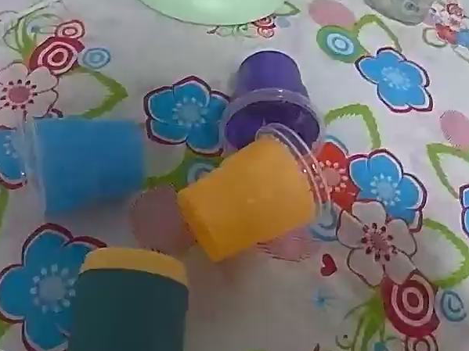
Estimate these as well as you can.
If the orange cup seen at (x=268, y=189) were pushed straight toward the blue cup seen at (x=81, y=161), which way would it move from the camera's view, right or left?
left
If a robot misplaced the purple cup seen at (x=268, y=94) onto the blue cup seen at (x=81, y=161)'s location, which direction in the image fixes it, right or left?
right
